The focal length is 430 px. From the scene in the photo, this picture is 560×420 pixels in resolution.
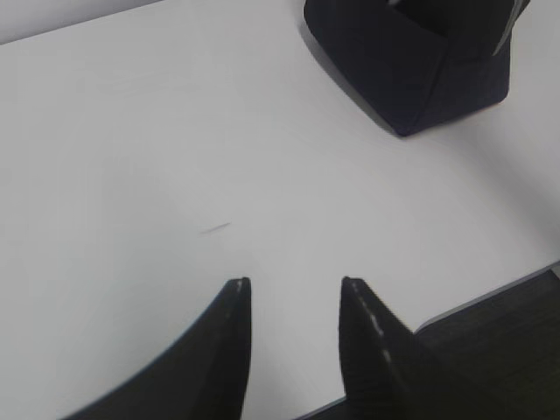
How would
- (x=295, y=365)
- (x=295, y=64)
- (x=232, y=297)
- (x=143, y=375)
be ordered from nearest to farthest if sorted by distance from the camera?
(x=143, y=375)
(x=232, y=297)
(x=295, y=365)
(x=295, y=64)

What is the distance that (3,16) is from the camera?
1.835ft

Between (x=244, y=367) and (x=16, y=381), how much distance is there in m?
0.298

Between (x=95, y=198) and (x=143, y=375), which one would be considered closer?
(x=143, y=375)

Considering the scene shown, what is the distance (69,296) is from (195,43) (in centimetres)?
32.8

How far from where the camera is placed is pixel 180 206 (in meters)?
0.395

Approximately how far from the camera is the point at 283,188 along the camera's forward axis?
39.7 centimetres

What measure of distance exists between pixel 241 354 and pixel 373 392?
0.033 meters

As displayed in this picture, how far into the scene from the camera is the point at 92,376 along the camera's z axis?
32.0 cm

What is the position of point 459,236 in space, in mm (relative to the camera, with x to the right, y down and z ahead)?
(149, 34, 359)

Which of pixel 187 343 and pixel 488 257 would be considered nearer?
pixel 187 343

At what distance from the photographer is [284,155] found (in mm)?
419

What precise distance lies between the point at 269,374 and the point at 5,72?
48.6cm

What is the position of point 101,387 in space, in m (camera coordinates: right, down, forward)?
(-0.130, 0.139, 0.316)

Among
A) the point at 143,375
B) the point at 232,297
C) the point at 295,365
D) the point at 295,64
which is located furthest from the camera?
the point at 295,64

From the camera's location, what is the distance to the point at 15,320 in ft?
1.140

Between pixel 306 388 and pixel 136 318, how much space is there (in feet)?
0.466

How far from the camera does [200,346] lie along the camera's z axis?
3.23 inches

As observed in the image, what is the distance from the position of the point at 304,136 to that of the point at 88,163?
21.8 cm

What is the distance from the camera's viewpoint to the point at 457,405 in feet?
0.208

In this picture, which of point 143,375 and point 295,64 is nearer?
point 143,375

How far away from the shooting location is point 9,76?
1.732ft

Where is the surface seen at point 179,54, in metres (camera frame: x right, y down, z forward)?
(-0.120, -0.170, 0.520)
